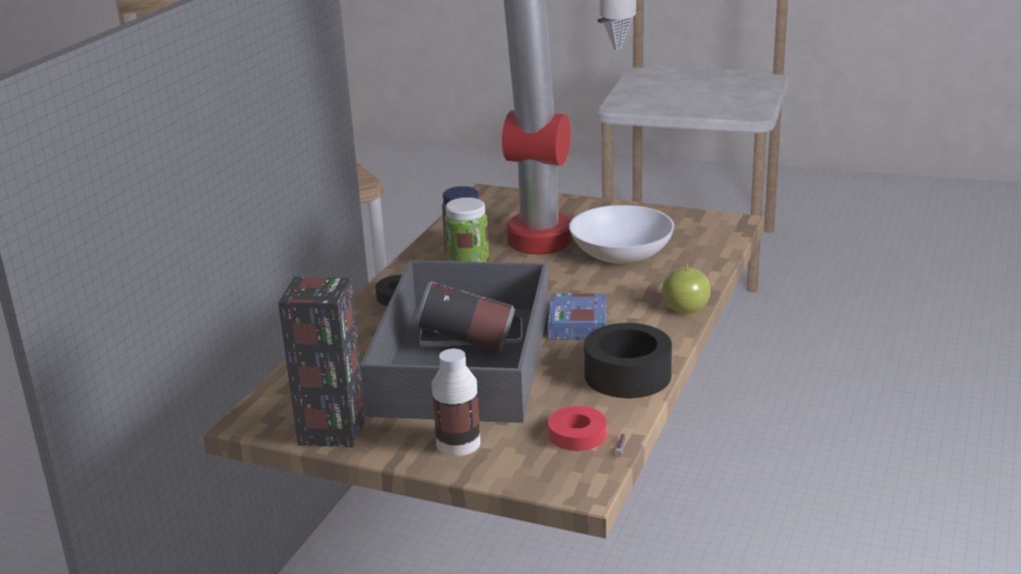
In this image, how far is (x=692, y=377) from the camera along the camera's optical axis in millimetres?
2837

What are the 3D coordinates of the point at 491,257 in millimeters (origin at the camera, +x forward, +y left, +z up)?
(1971, 30, 46)

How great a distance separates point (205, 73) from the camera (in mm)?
1867

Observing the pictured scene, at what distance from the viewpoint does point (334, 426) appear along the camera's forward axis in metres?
1.496

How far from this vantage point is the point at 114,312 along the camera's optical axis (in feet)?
5.722

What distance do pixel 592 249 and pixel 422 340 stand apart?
0.331 m

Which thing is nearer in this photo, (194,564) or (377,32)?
(194,564)

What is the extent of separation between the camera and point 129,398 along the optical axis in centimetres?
180.2

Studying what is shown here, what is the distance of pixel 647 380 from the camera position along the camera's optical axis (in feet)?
5.168

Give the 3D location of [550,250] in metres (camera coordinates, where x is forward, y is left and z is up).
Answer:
(1.970, -0.064, 0.057)

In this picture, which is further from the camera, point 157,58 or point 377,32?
point 377,32

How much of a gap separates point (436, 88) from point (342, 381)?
9.341ft

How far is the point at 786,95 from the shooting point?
3865mm

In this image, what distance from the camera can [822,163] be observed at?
12.884 feet

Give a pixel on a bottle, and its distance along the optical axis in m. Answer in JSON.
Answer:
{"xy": [455, 406], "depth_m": 1.452}

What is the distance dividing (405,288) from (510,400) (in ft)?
0.997

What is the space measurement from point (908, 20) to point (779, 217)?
0.699 meters

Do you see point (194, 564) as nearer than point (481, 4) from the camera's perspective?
Yes
